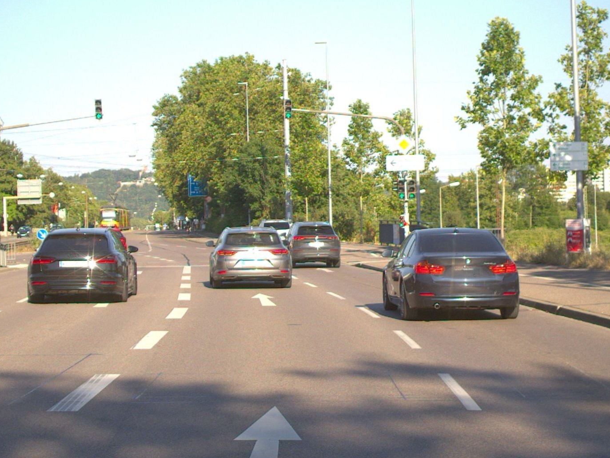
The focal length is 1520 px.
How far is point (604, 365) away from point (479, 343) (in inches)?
124

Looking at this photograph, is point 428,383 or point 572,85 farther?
point 572,85

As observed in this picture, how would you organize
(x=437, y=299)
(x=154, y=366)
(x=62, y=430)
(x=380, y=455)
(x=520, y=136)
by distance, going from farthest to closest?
(x=520, y=136), (x=437, y=299), (x=154, y=366), (x=62, y=430), (x=380, y=455)

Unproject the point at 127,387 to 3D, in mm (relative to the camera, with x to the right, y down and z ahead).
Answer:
(-1658, 1464, 14206)

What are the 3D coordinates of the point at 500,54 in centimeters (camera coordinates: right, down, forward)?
(711, -631, 5543)

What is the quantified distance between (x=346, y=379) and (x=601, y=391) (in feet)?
8.41

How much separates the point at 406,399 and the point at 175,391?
6.90 feet

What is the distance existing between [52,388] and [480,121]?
142 ft

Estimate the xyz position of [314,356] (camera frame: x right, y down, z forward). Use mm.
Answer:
(103, 1434, 17254)

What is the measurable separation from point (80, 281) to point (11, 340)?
26.6 ft

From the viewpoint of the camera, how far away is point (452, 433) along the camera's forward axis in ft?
36.3

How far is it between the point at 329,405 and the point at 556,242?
103 feet

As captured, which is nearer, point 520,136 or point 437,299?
point 437,299

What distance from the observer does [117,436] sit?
10979mm

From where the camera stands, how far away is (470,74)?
2464 inches

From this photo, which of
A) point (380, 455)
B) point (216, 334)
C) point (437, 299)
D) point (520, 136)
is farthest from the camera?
point (520, 136)

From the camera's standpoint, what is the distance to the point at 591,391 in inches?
540

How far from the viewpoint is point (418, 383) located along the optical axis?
1445 cm

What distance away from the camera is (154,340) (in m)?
19.7

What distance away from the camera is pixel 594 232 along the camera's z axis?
39.9 m

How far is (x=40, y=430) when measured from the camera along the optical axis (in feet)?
37.1

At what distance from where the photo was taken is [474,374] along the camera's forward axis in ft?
50.1

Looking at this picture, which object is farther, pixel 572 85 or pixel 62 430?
pixel 572 85
